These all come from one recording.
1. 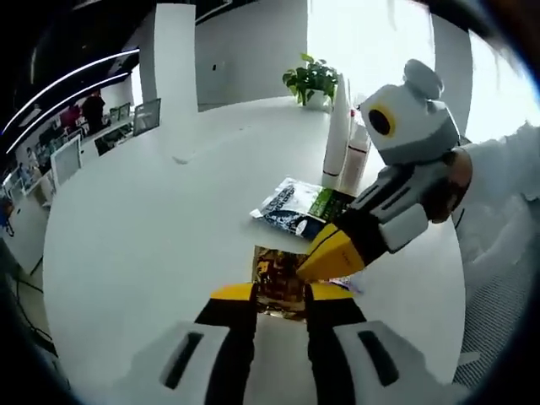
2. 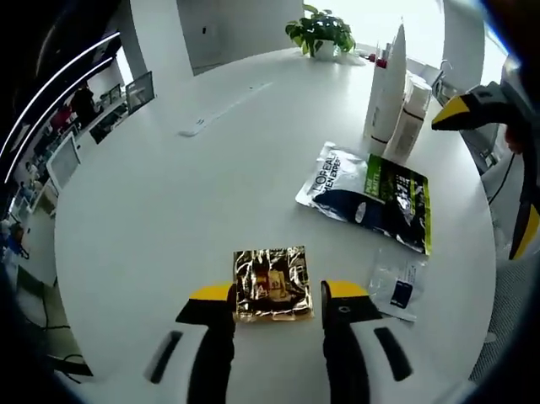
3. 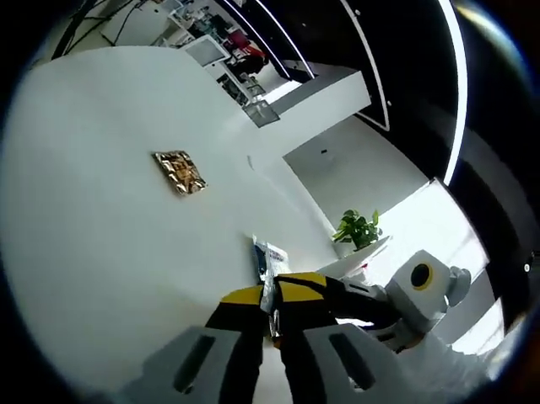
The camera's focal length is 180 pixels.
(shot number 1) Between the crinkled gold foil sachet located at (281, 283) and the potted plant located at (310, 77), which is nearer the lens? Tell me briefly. The crinkled gold foil sachet.
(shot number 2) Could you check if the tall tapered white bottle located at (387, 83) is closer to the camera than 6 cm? no
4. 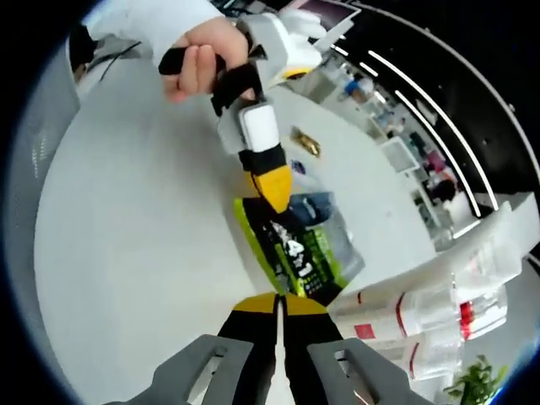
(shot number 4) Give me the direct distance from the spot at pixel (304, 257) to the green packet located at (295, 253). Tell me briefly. Roughly 1.0 cm in a straight line.
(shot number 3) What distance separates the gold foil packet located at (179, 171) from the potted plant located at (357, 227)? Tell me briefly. 105.2 cm or so.
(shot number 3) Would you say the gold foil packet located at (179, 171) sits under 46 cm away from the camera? yes
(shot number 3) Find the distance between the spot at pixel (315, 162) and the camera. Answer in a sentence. It's about 347.0 cm away.
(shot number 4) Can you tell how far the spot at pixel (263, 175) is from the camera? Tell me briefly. Looks like 13.4 cm.
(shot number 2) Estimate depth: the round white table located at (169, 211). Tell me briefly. Around 19.0 cm.
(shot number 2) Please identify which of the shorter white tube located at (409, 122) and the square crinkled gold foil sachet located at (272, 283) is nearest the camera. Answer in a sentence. The square crinkled gold foil sachet is the nearer one.
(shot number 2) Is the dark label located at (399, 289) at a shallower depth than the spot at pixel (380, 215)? yes
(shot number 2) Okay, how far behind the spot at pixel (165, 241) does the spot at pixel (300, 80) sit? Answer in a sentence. It's 25.8 cm farther away.
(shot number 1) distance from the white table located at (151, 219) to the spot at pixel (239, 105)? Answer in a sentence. My estimate is 102.2 cm.
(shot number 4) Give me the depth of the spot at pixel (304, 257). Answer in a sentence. It's about 15.9 cm away.
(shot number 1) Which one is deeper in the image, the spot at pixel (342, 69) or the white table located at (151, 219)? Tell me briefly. Looks like the spot at pixel (342, 69).
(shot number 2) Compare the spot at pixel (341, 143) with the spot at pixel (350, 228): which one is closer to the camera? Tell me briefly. the spot at pixel (350, 228)
